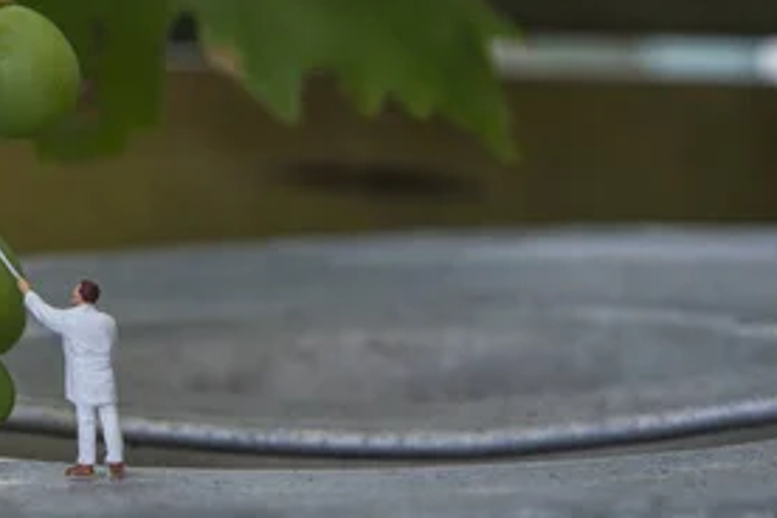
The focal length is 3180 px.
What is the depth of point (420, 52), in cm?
44.6
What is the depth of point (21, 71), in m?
0.309
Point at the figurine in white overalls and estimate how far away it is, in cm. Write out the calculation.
Location: (85, 373)
Edges: (71, 291), (114, 479)
Size in pixels = √((114 − 71)² + (479 − 291)²) = 193 px
Real size ≈ 2.0 cm
Distance from the camera = focal length × real size ÷ size in pixels = 3180 × 2.0 ÷ 193 = 33.0 cm
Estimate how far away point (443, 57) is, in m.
0.445
